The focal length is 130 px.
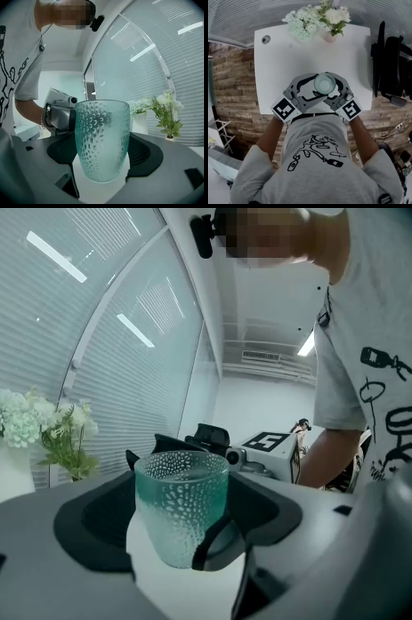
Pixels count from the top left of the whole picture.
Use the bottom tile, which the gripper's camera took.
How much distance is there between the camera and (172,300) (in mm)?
784

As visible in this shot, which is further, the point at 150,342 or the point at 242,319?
the point at 242,319

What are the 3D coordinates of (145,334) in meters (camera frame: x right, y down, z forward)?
(-0.322, -0.442, 0.622)

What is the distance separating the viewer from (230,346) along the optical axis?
342.8 centimetres

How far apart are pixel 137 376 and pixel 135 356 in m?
0.109

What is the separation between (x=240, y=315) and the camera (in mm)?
2482

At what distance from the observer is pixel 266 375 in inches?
139.18

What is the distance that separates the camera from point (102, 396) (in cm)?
44.8

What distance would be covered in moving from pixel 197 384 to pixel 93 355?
138.0 centimetres

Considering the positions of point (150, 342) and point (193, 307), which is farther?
point (193, 307)

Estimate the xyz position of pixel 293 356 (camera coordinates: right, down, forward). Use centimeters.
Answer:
(238.3, -151.3, 321.3)

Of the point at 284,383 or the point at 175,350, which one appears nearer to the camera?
the point at 175,350

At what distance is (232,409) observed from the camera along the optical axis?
3578mm

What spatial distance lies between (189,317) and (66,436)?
135.4cm

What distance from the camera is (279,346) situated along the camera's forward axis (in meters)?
3.023

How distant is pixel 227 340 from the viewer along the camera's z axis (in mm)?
3200

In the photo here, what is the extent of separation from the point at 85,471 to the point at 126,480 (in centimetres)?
29.0
